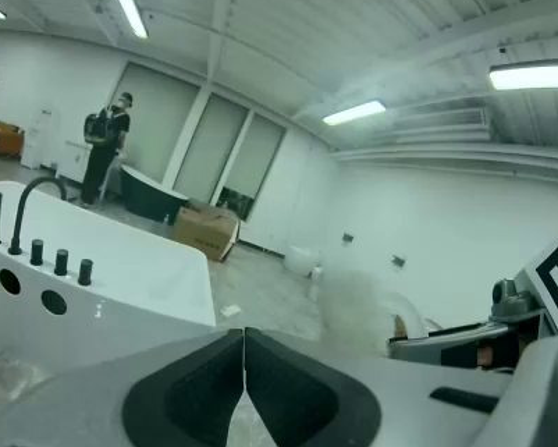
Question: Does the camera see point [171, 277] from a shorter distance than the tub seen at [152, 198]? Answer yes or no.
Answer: Yes.

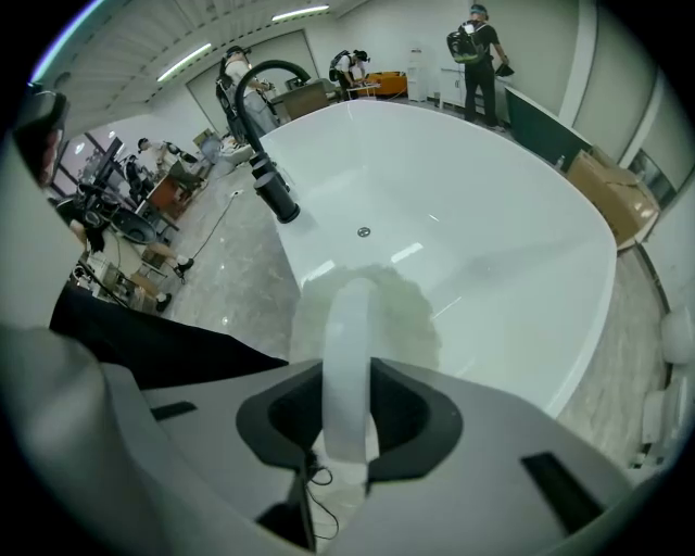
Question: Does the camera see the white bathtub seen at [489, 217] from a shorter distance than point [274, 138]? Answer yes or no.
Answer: Yes.

